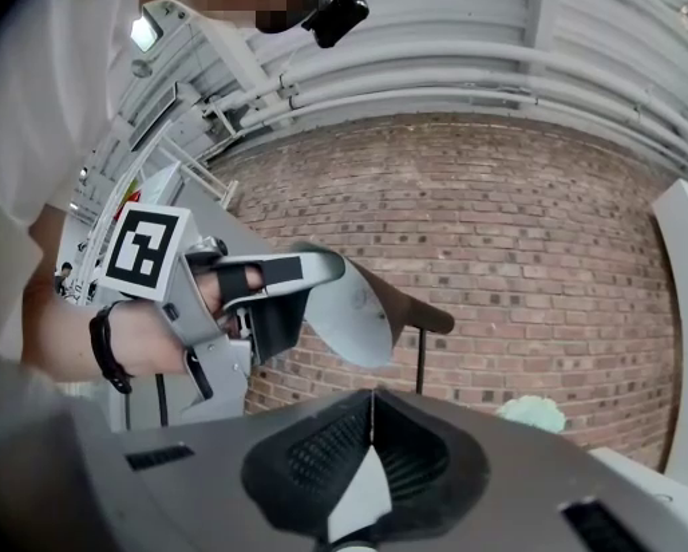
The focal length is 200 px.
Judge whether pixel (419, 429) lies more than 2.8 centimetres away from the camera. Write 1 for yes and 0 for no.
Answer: 1
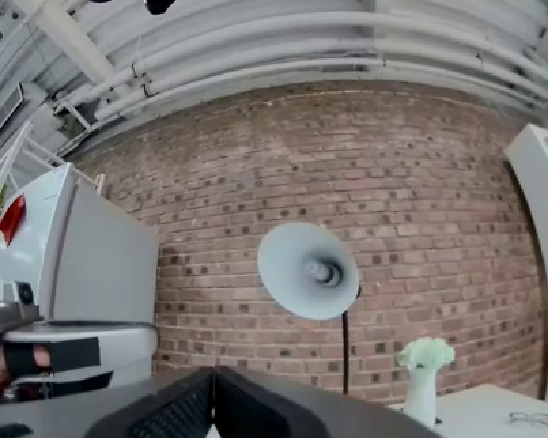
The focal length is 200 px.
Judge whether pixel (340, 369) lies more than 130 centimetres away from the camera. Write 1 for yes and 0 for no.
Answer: 0
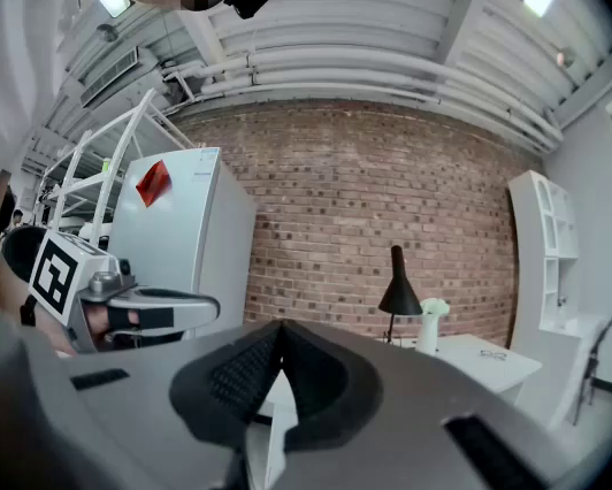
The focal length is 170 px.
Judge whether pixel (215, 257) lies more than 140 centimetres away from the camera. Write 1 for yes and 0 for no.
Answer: 0
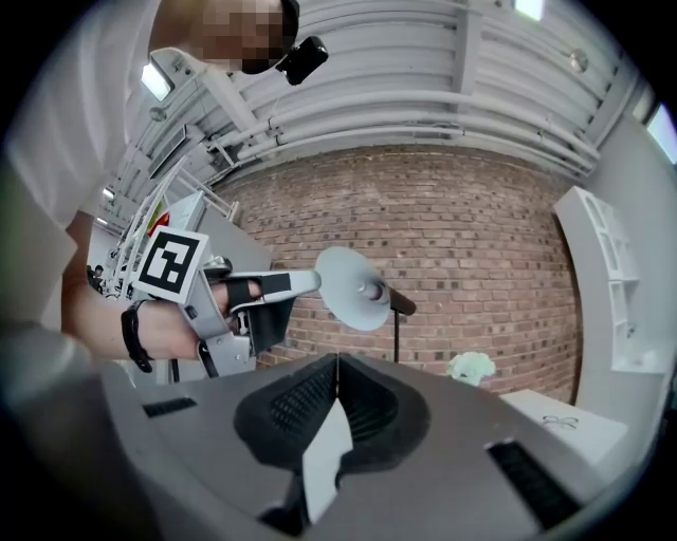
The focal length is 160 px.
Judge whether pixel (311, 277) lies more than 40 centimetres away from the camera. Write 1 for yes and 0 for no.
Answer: 0
